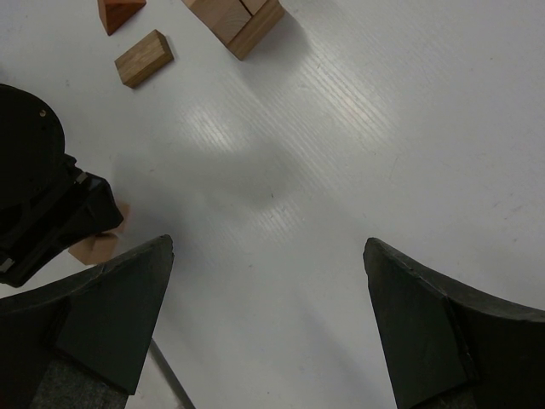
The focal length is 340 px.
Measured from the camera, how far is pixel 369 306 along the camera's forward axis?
0.895ft

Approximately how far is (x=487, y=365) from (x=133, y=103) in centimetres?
38.2

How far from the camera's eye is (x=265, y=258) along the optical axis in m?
0.304

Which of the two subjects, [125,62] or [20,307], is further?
[125,62]

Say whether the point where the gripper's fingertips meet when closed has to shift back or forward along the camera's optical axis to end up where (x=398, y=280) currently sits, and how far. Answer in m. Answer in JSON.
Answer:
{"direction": "back", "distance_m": 0.044}

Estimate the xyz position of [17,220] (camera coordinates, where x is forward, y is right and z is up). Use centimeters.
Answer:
(22.3, -17.7, -1.2)

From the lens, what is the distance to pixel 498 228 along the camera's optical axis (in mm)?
244

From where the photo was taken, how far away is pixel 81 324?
0.273 ft

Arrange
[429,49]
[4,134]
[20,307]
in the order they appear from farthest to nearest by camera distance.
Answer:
[429,49] > [4,134] > [20,307]

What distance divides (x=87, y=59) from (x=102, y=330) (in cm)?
39.3

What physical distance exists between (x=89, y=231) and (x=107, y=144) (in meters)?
0.120

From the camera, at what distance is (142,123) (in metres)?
0.354

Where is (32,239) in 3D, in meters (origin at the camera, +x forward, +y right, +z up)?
(0.237, -0.177, -0.027)

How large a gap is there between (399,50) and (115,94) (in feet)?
0.971

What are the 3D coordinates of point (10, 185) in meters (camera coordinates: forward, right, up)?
(0.158, -0.129, 0.008)

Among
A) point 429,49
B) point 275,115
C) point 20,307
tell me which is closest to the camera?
point 20,307

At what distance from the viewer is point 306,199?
0.960ft

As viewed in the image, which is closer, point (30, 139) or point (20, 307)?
point (20, 307)

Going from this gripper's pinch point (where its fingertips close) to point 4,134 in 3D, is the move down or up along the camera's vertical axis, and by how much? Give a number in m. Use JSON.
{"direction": "up", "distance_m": 0.049}

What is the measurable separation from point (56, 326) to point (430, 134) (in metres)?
0.264

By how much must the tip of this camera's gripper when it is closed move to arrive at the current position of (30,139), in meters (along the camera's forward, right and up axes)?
(0.009, -0.114, 0.049)

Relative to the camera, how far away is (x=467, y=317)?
0.067 metres

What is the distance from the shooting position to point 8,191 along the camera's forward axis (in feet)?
0.520

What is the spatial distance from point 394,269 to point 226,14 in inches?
9.41

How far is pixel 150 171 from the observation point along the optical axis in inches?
13.74

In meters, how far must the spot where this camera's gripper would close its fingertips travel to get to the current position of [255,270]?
0.165

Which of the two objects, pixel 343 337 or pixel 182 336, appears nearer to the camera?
pixel 343 337
